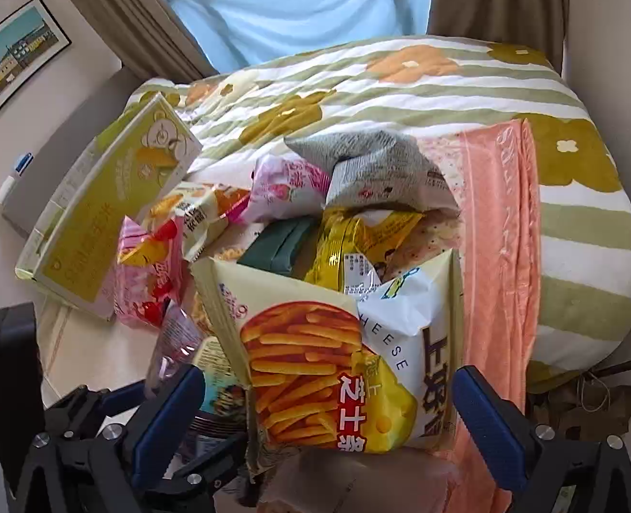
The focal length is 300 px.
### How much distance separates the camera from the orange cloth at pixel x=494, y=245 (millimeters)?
Approximately 184 millimeters.

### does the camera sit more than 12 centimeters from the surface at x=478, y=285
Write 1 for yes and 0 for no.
1

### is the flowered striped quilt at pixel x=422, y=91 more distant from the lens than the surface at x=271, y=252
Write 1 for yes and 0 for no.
1

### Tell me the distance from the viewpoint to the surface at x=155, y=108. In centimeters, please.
The surface at x=155, y=108 sits about 30.8 centimeters away.

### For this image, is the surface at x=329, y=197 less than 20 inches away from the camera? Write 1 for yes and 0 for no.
1

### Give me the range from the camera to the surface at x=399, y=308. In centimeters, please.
I'd estimate 10.6 centimeters.

